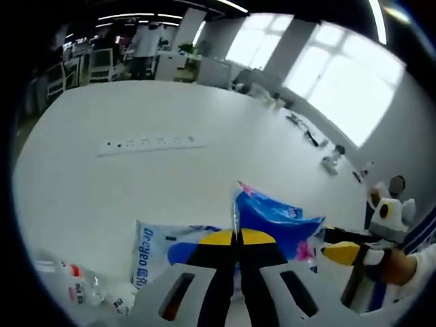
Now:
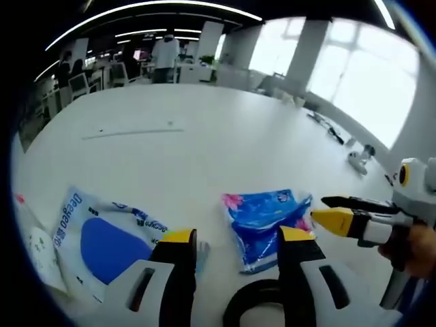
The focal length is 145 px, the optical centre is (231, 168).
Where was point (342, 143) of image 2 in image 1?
[316, 145]
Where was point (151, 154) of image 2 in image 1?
[192, 174]
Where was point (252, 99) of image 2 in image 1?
[241, 103]
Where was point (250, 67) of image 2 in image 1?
[227, 58]
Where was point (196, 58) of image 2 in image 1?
[174, 45]
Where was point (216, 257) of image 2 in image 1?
hidden
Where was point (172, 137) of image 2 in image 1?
[199, 155]
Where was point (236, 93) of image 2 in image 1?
[226, 96]
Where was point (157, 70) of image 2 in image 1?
[136, 58]
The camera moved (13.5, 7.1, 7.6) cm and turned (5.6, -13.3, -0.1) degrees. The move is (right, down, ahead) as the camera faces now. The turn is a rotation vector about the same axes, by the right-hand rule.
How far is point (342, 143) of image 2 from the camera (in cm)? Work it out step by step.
Match in image 1: (316, 145)
Lens distortion: too large to triangulate
Depth: about 66.1 cm
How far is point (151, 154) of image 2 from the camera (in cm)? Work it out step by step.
Match in image 1: (192, 174)
Lens distortion: too large to triangulate
Depth: about 23.9 cm
